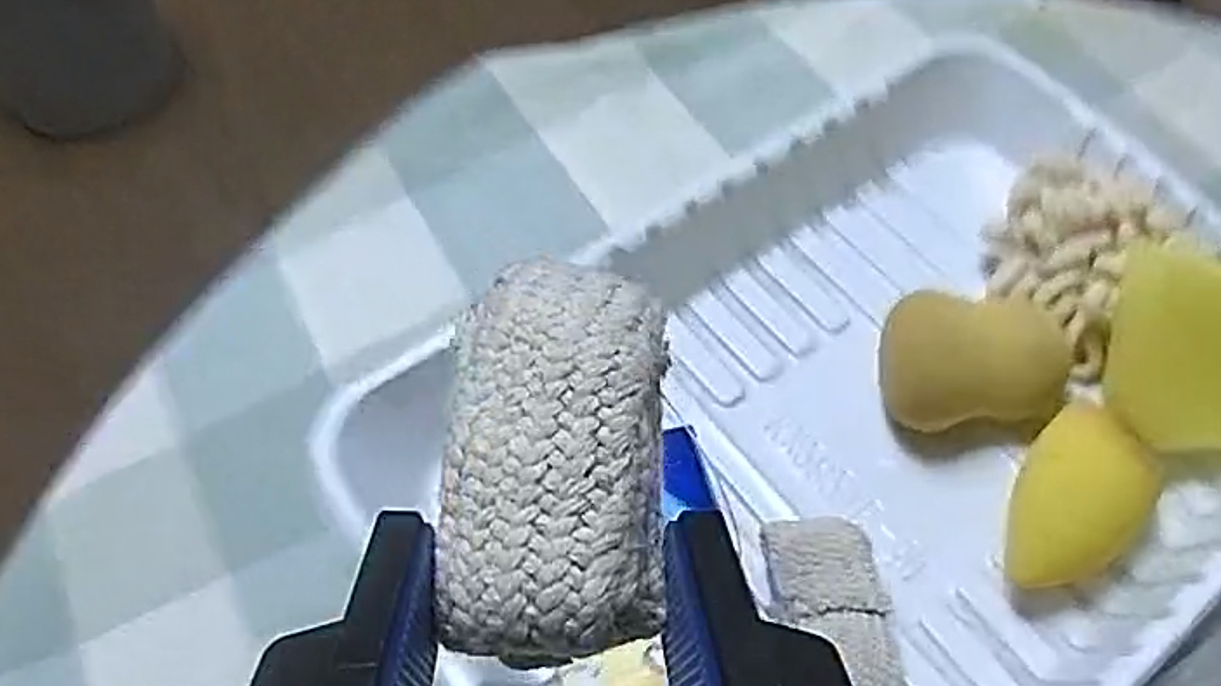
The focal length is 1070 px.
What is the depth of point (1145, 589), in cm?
25.3
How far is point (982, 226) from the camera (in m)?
0.343
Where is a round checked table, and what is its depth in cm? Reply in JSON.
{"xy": [242, 417], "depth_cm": 33.4}
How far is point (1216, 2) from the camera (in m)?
0.639
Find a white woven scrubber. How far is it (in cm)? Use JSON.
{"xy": [553, 461], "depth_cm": 11.4}
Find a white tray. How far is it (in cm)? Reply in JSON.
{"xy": [909, 92], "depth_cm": 35.3}
